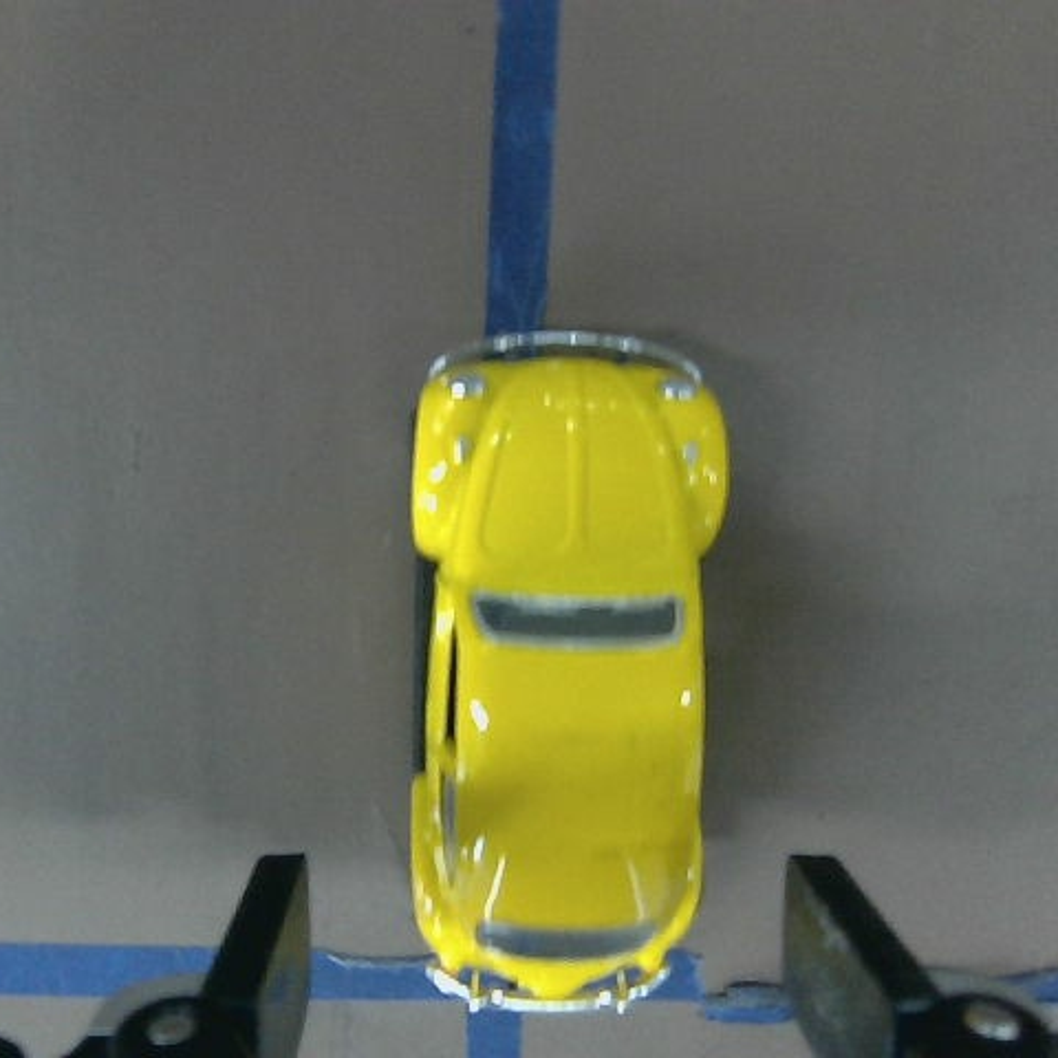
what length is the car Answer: about 104mm
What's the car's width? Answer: about 40mm
